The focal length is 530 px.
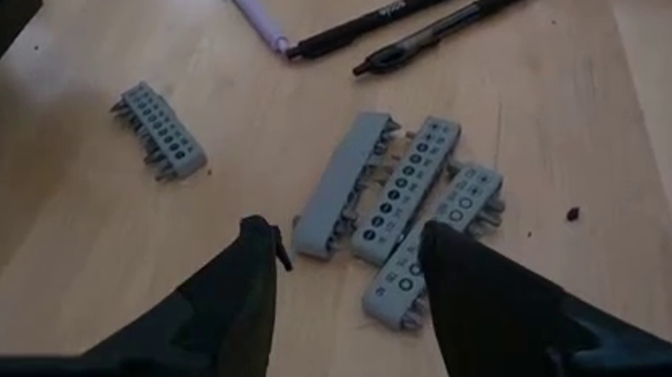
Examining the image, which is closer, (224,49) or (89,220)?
(89,220)

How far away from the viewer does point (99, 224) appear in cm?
26.6

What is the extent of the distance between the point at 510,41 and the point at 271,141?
5.94 inches

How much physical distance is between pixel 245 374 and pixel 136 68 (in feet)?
1.048

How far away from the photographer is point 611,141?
0.253 metres

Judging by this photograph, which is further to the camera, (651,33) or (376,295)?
(651,33)

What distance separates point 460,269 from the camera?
3.38 inches

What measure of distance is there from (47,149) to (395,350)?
241mm

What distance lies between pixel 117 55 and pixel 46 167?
0.346 feet

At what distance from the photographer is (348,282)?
0.227 m

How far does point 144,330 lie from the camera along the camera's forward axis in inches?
2.45

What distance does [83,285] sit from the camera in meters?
0.244

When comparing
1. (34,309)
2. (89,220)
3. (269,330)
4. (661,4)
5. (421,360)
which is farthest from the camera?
(661,4)

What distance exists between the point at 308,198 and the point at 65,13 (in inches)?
11.91

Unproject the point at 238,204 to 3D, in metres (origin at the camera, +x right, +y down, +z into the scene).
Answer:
(-0.049, 0.008, 0.261)

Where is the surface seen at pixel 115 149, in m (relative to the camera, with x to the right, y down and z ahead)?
(-0.130, -0.023, 0.300)

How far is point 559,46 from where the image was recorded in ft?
0.980

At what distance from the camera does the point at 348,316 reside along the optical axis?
21.8cm

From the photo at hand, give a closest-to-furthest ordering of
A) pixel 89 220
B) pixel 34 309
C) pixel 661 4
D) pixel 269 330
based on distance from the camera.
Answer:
pixel 269 330, pixel 34 309, pixel 89 220, pixel 661 4

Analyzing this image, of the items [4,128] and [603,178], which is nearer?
[603,178]

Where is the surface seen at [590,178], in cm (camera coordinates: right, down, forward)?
(11.3, -0.5, 24.2)

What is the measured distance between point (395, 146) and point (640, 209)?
10.9 centimetres

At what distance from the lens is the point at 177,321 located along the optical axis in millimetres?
64
